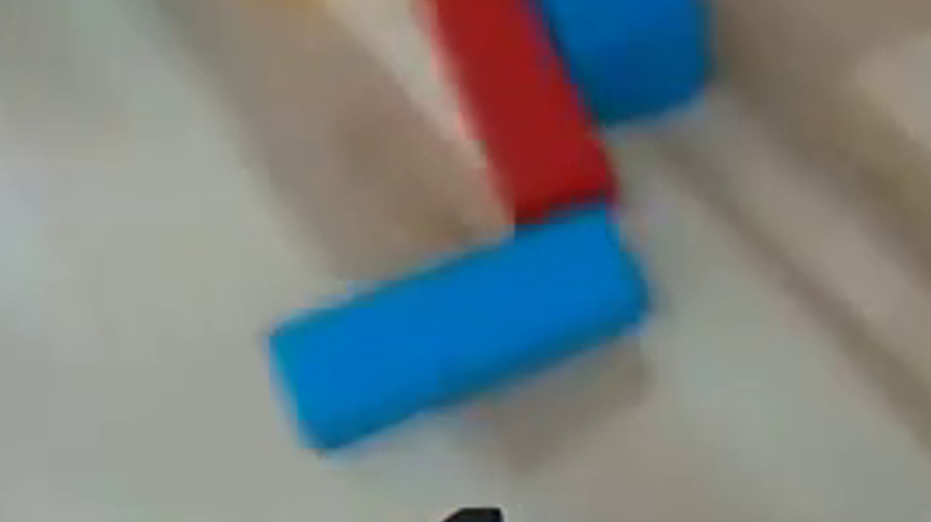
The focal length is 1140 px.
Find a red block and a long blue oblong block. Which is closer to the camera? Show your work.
Red block: at (523, 110), depth ≈ 25.4 cm
Long blue oblong block: at (477, 320), depth ≈ 22.9 cm
Depths: 22.9 < 25.4
Closer: long blue oblong block
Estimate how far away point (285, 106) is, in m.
0.274
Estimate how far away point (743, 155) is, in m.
0.267
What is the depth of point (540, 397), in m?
0.238
